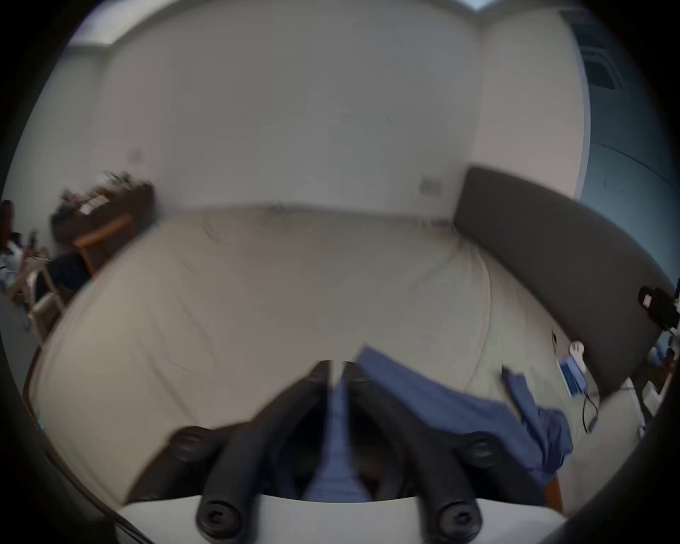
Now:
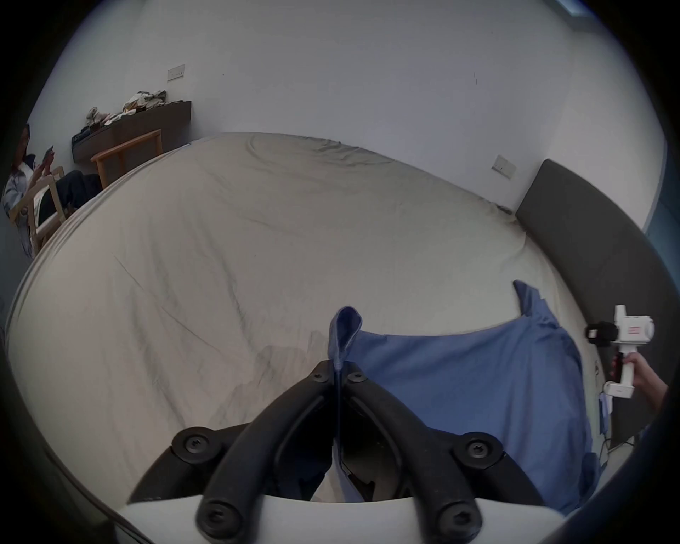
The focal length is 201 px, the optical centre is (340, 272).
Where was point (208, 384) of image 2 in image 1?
[195, 394]
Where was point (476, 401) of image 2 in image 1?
hidden
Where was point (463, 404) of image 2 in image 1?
hidden
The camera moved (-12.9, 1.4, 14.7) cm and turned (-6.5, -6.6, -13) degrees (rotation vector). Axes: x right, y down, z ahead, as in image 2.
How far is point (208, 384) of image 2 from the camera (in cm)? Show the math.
Match in image 1: (195, 394)
Lens distortion: too large to triangulate
Depth ≈ 14.8 cm
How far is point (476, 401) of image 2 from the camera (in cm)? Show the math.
Match in image 1: hidden, so can't triangulate
Depth ≈ 18.3 cm
